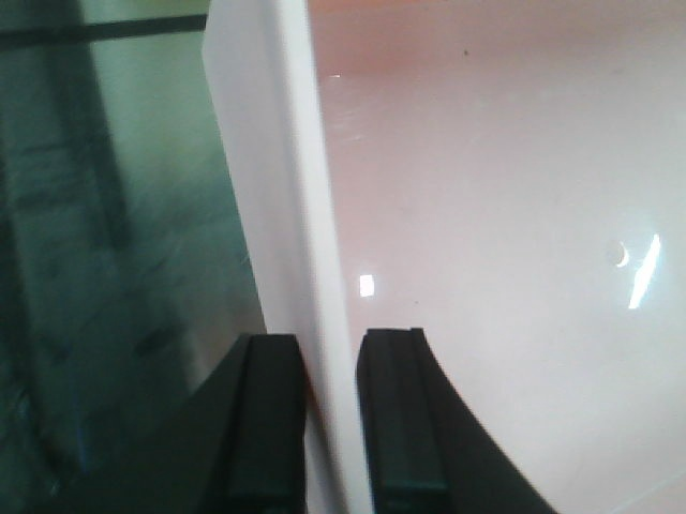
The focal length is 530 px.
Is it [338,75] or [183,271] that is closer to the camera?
[338,75]

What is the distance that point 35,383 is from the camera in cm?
26.8

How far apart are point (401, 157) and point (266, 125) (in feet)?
0.309

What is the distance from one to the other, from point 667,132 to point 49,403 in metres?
0.320

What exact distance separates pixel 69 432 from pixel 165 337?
0.067 metres

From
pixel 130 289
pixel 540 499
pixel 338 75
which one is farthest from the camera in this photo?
pixel 130 289

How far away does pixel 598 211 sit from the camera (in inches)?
8.72

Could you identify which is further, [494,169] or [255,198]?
[494,169]

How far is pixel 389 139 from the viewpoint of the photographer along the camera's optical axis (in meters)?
0.199

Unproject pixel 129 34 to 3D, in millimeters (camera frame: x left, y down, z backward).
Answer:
(144, -142, -379)

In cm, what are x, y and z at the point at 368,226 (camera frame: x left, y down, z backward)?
(-1.4, -0.3, -19.9)

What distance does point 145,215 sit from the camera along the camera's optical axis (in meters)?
0.316

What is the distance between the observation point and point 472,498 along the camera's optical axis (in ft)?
0.208

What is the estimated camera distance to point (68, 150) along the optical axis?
32.5cm

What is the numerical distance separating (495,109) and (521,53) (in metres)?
0.027

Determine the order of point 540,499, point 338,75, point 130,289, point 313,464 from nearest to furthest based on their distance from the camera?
point 540,499 < point 313,464 < point 338,75 < point 130,289

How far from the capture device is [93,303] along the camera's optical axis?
28.6 cm

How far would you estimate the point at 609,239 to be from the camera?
0.223 metres

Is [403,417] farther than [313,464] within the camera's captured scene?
No

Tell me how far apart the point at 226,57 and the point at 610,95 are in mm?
164

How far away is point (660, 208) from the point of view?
0.763 ft

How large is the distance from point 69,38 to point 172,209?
15.1cm

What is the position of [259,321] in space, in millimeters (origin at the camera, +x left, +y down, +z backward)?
(41, 51, -305)
